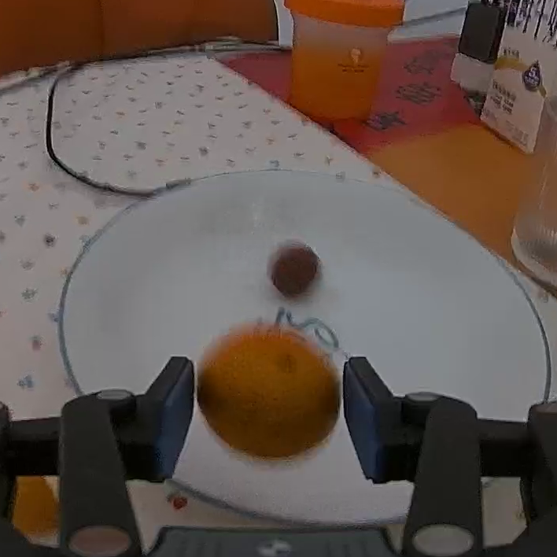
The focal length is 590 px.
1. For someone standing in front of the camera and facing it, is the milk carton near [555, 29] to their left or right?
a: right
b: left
b
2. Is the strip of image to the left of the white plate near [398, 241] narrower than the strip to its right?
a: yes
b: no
b
